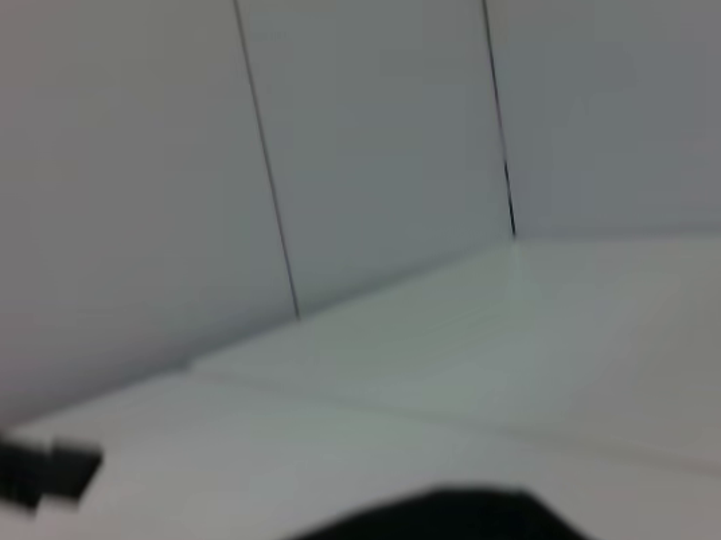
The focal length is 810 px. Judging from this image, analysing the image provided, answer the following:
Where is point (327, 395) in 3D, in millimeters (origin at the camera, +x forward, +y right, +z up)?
(659, -27, -102)

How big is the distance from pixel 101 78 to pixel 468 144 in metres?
0.539

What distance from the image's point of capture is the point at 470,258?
1148mm

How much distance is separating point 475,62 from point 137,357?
0.633 m

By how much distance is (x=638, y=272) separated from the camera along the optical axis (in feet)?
2.916

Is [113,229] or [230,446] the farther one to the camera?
[113,229]

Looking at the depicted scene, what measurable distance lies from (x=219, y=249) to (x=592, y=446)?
1.825ft

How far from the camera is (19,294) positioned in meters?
0.794

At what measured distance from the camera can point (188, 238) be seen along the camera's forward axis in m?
0.908

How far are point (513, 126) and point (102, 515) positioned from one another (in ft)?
2.778

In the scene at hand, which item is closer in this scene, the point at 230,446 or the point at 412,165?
the point at 230,446

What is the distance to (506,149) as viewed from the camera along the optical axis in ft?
3.929

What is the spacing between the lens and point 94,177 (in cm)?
83.7

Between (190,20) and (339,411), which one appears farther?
(190,20)

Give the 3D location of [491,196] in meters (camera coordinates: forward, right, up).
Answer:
(1.208, 0.193, 0.108)

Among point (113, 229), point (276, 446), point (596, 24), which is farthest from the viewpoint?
point (596, 24)

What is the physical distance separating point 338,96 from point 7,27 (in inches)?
15.60

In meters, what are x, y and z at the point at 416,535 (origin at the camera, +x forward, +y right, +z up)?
(0.413, 0.028, -0.134)

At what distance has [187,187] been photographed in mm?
904

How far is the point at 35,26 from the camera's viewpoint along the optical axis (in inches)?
31.25

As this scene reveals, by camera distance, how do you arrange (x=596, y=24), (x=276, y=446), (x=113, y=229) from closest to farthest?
(x=276, y=446), (x=113, y=229), (x=596, y=24)

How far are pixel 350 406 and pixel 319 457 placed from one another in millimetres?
94

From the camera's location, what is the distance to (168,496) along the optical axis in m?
0.521
